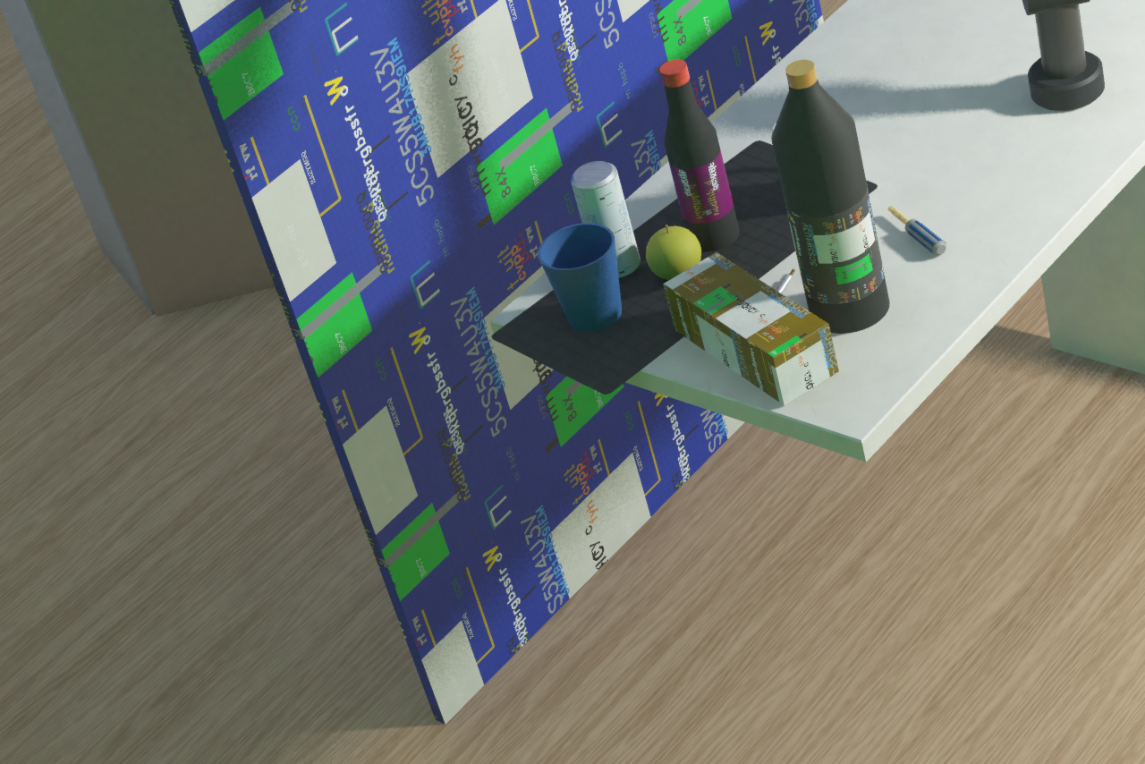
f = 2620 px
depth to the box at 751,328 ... 9 ft
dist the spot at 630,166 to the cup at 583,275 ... 3 ft
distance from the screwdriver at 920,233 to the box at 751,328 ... 1 ft
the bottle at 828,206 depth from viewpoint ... 9 ft
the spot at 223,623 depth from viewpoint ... 13 ft
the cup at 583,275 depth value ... 9 ft
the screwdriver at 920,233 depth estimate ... 9 ft
